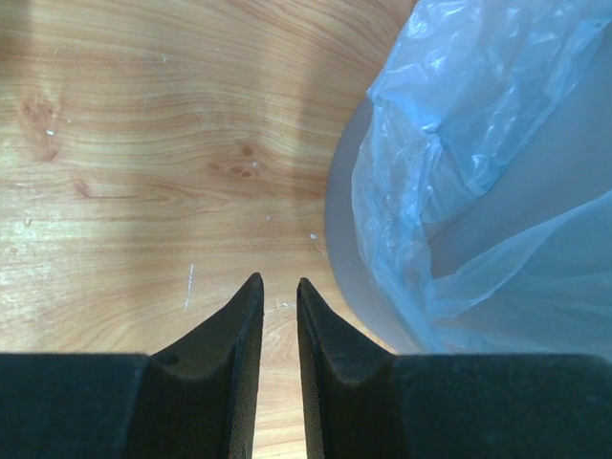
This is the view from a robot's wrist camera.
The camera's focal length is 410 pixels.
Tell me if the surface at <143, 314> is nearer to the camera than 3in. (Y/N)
N
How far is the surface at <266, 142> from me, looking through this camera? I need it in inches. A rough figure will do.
8
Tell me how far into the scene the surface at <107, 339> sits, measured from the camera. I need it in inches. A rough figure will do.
7
